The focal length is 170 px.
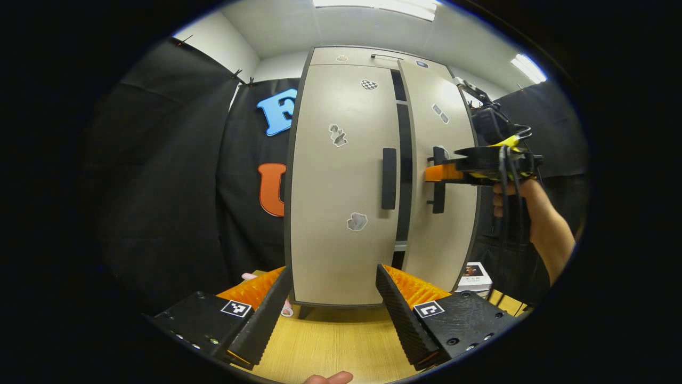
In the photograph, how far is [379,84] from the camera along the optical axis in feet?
1.129

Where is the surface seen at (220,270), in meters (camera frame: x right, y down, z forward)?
(-0.617, 0.442, 0.639)

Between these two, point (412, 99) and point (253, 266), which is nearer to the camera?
point (412, 99)

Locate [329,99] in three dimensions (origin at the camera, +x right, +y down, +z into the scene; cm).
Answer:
(-2.4, -25.5, 34.4)

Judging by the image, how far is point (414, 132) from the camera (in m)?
0.340

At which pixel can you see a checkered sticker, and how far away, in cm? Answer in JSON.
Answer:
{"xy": [368, 85], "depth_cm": 34.4}

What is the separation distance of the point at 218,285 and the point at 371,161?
956mm

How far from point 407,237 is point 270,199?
0.627 m

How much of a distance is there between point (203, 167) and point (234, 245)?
46.9 cm

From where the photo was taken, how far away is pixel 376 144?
13.74 inches

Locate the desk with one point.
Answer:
(330,346)

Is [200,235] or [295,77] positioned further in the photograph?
[295,77]

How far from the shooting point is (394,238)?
0.357m

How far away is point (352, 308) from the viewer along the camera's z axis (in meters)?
0.364

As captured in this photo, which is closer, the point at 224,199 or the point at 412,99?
the point at 412,99

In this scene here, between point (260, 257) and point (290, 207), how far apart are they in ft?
1.986

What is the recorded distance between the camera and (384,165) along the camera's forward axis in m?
0.319

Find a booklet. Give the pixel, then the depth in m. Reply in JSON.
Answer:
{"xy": [473, 272], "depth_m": 0.475}

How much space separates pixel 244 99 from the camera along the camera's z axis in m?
0.708

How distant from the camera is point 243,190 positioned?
2.386 ft
